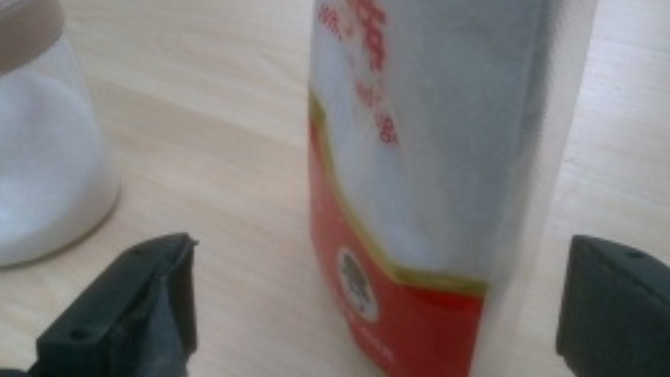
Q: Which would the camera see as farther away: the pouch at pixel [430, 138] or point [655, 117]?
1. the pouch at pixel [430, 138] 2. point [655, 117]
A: 2.
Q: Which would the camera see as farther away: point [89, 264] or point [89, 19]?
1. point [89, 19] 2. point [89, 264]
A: 1.
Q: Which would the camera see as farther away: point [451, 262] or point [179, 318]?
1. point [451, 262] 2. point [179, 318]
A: 1.
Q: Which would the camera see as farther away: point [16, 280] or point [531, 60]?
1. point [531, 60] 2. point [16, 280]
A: 2.
